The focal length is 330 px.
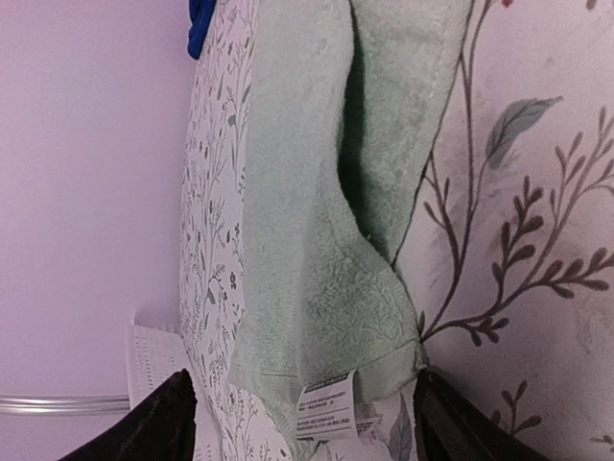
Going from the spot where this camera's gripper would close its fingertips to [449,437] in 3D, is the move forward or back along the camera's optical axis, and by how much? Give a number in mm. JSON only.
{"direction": "back", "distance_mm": 26}

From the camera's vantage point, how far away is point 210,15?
419mm

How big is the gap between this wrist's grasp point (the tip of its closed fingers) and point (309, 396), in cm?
4.0

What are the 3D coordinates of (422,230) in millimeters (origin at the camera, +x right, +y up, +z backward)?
(38, -2, -99)

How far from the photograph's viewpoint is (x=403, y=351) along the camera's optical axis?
10.2cm

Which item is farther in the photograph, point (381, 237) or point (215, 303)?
point (215, 303)

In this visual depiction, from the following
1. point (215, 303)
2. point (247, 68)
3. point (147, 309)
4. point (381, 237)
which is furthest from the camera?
point (147, 309)

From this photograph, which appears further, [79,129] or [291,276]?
[79,129]

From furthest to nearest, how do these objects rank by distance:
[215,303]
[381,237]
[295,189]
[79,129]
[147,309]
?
[147,309]
[79,129]
[215,303]
[295,189]
[381,237]

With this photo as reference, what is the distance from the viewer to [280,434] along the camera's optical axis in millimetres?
194

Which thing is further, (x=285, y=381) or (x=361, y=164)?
(x=285, y=381)

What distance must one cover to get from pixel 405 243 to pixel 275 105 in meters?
0.132

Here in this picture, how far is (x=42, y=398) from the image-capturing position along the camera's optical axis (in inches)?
19.31

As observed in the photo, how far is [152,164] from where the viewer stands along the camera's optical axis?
52.7cm

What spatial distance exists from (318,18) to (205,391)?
0.454m

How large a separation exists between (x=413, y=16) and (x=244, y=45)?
0.212 metres

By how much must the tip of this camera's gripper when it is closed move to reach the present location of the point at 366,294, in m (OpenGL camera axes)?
(0.022, 0.028, -0.019)

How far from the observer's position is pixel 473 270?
8.3cm

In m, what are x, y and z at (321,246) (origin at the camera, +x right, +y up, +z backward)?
(0.007, -0.008, -0.124)

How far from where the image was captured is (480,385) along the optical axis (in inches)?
3.02

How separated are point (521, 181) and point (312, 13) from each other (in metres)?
0.145

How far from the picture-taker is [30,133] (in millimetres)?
406

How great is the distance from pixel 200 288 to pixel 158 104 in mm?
332

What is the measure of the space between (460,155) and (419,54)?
4.0cm

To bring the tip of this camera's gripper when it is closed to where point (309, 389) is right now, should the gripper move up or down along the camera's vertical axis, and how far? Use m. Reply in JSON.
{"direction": "down", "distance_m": 0.019}

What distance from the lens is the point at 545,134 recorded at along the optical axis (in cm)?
6.3

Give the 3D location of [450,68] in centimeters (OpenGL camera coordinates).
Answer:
(4.5, 4.8, -8.6)
